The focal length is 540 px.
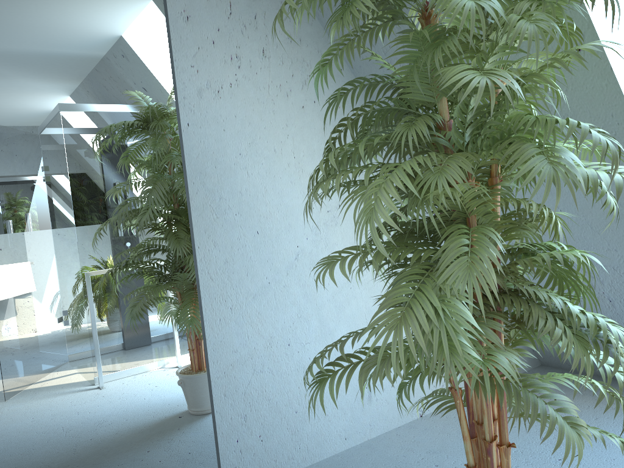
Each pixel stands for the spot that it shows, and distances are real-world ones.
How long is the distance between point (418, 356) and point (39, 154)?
143 centimetres

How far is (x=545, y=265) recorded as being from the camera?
1443 millimetres

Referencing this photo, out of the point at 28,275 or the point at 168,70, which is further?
the point at 168,70

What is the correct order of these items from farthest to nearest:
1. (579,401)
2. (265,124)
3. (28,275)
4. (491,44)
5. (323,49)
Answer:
(579,401) → (323,49) → (265,124) → (28,275) → (491,44)

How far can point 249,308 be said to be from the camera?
2291 millimetres

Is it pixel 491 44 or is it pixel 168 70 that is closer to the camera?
pixel 491 44

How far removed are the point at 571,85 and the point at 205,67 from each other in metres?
1.40

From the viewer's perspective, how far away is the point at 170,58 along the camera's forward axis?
213 cm

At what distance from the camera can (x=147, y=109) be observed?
6.81 feet

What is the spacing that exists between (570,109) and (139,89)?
5.37 ft

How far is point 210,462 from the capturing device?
7.21 ft

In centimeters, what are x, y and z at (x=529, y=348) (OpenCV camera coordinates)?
(137, 72, 340)

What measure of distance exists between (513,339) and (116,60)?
1.67m

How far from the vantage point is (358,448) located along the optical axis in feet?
8.43

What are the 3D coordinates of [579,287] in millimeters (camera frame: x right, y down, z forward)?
(727, 147, 1470)

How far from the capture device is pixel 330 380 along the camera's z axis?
1424 millimetres

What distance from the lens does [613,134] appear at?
2.01 metres

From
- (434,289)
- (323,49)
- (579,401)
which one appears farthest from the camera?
(579,401)

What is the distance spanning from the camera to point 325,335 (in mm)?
2514

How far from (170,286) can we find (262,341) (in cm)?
48

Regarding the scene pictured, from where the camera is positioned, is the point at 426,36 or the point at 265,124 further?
the point at 265,124

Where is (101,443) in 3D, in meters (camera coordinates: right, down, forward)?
(-0.76, 0.76, 1.96)

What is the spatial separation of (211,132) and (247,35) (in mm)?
464
